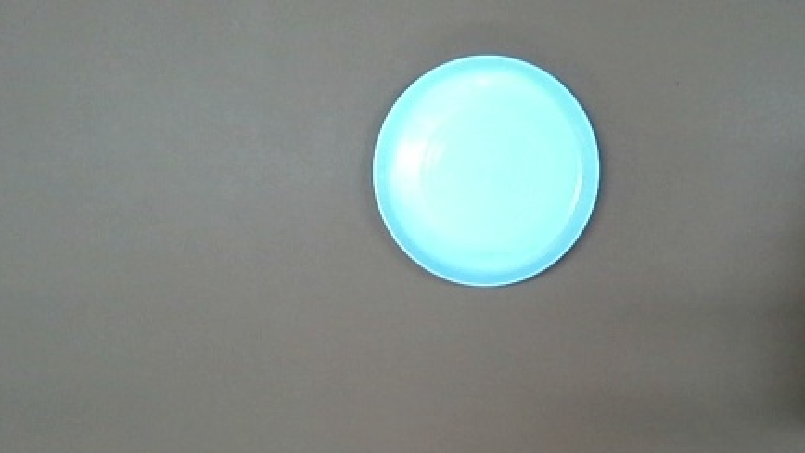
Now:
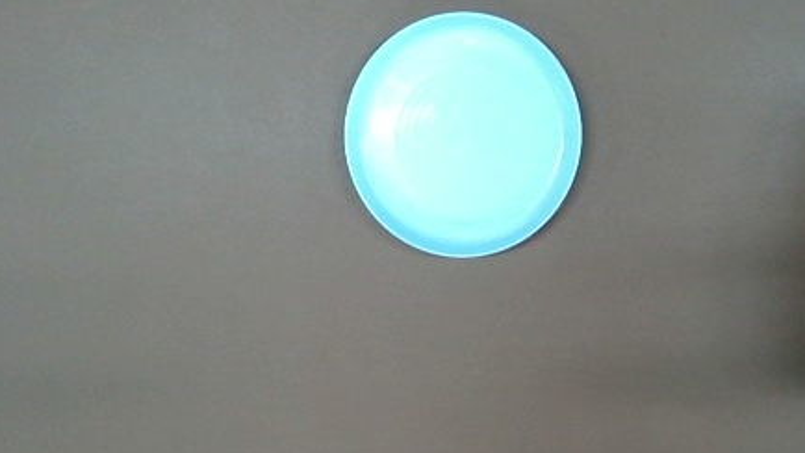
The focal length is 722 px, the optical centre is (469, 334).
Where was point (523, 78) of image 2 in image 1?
[546, 119]
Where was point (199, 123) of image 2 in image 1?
[234, 150]
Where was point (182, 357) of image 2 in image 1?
[204, 374]
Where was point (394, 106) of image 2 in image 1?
[421, 141]
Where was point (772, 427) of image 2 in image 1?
out of view
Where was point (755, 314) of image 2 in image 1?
[760, 350]
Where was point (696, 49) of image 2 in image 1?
[709, 98]
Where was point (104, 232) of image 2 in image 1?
[135, 251]
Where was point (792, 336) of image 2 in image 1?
[795, 373]
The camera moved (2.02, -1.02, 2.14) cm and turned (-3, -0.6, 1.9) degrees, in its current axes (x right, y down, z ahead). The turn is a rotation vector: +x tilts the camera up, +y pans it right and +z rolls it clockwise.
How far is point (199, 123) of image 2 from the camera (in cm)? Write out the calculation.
Same point in image 1: (234, 150)
Lens distortion: small
With the camera's turn undone = (234, 150) rotated by (3, 0.6, -1.9) degrees = (232, 118)
Shift in x = 232 - 199 = 33 px
Pixels from centre = 232 - 469 = -237 px
Depth = (focal length × move right - pixels from centre × move ahead) / shift = (722 × 2.02 - (-237) × 2.14) / 33 = (1458.44 - (-507.18)) / 33 = 1965.62 / 33 = 59.6 cm
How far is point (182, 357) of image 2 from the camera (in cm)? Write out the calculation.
Same point in image 1: (204, 374)
Lens distortion: small
With the camera's turn undone = (204, 374) rotated by (3, 0.6, -1.9) degrees = (214, 345)
Shift in x = 214 - 182 = 32 px
Pixels from centre = 214 - 469 = -255 px
Depth = (focal length × move right - pixels from centre × move ahead) / shift = (722 × 2.02 - (-255) × 2.14) / 32 = (1458.44 - (-545.7)) / 32 = 2004.14 / 32 = 62.6 cm
